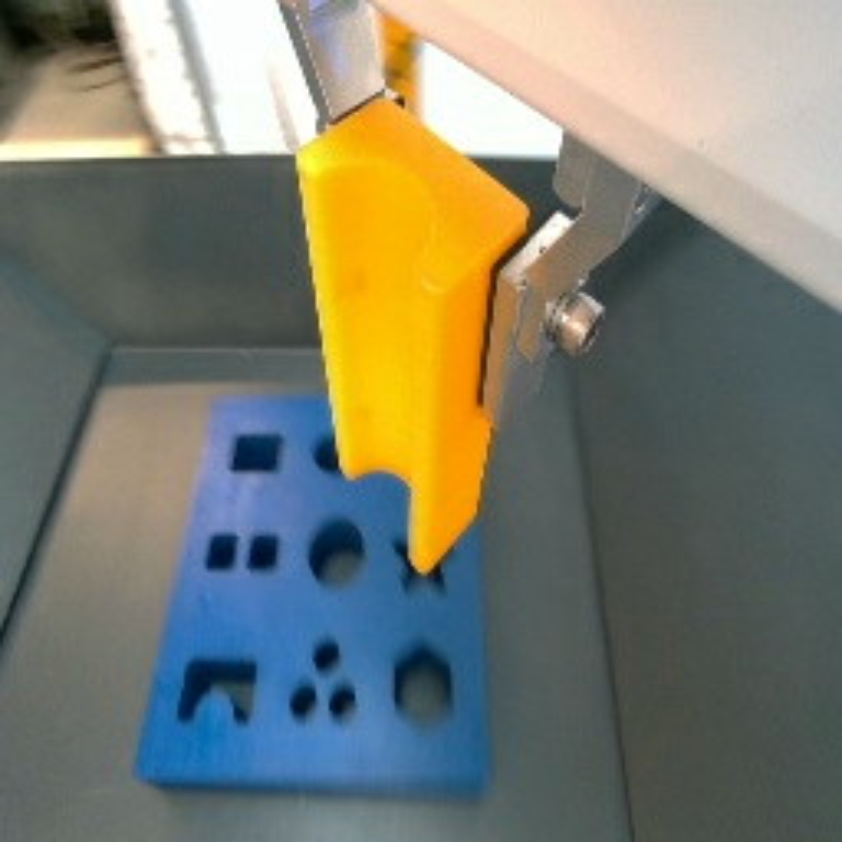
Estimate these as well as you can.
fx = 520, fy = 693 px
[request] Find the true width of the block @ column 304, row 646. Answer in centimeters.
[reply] roughly 22.3 cm
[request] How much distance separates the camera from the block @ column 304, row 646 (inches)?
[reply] 14.2 in.
